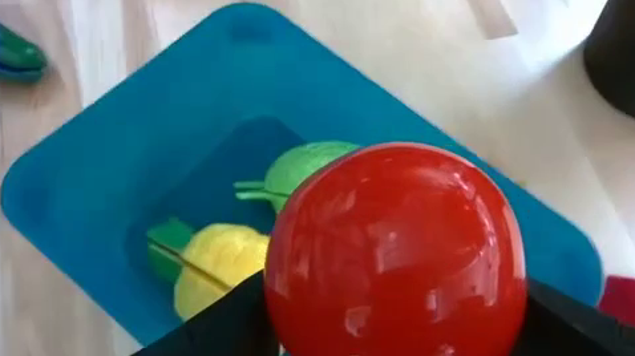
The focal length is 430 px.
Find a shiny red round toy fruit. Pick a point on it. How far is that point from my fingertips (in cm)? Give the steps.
Where the fingertips would meet: at (400, 287), depth ≈ 10.9 cm
Shiny red round toy fruit: at (396, 266), depth ≈ 7.5 cm
Ahead = object depth - fingertip depth = 7.5 - 10.9 = -3.4 cm
Right of the fingertips ≈ -0.4 cm
Down from the fingertips ≈ -0.9 cm
Straight-line distance = √(ahead² + right² + down²) = √((-3.4)² + (-0.4)² + (-0.9)²) = 3.5 cm
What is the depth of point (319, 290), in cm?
7.8
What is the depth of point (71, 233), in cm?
15.7
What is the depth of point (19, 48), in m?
0.221
